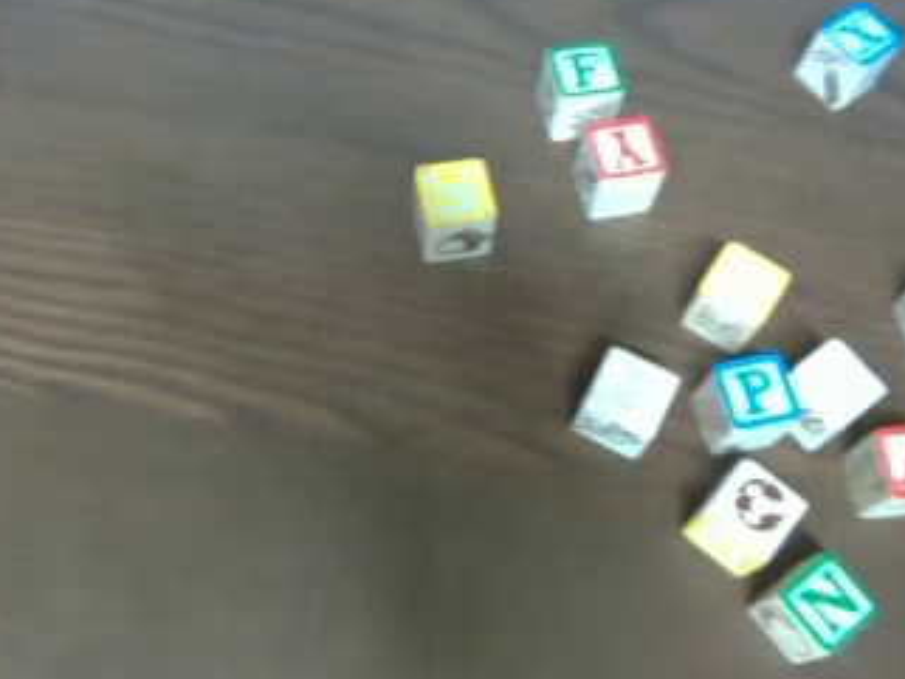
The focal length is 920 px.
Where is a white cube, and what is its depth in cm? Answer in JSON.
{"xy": [621, 159], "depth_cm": 39.6}
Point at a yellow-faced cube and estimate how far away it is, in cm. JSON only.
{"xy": [452, 187], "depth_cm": 38.3}
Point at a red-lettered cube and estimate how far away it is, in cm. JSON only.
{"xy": [903, 477], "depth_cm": 35.7}
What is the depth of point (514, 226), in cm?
41.5
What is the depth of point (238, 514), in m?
0.362
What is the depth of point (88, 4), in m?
0.438
